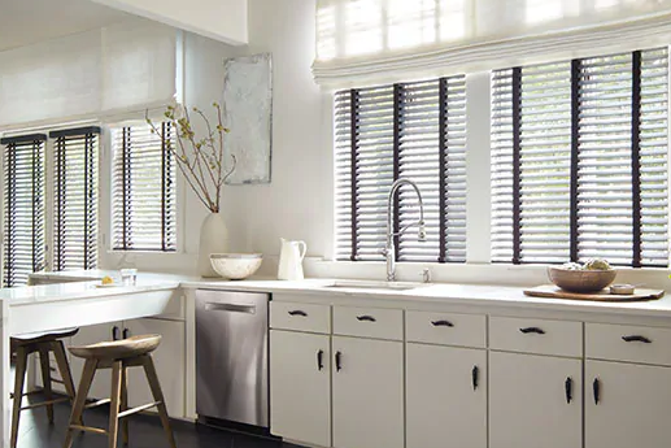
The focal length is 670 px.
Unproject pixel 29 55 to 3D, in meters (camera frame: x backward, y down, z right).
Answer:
(-6.06, -1.54, -2.80)

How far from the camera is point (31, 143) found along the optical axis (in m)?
6.28

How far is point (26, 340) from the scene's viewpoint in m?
3.89

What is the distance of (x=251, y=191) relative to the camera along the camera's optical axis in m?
4.74

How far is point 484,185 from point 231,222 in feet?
6.25

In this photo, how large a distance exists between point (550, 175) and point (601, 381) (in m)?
1.19

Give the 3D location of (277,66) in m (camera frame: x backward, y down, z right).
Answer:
(-4.60, -1.08, -0.40)

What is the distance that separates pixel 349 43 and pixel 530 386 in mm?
2342

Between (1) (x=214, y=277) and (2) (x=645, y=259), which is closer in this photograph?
(2) (x=645, y=259)

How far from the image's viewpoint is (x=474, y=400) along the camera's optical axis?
319cm

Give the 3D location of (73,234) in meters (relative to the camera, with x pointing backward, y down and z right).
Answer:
(-5.94, 0.09, -2.34)

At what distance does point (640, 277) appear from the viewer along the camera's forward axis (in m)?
3.40

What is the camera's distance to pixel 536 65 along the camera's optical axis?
12.1ft

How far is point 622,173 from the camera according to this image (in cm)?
347

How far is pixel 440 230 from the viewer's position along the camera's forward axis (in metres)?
4.00

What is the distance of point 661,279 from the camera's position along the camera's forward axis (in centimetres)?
336

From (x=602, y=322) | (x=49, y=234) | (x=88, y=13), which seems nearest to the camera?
(x=602, y=322)

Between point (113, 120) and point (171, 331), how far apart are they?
6.83 ft

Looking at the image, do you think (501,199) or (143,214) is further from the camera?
(143,214)

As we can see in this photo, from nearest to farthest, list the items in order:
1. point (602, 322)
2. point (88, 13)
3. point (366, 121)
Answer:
1. point (602, 322)
2. point (366, 121)
3. point (88, 13)

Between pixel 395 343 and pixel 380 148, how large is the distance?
1337 mm

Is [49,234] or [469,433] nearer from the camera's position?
[469,433]

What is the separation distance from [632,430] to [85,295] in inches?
107
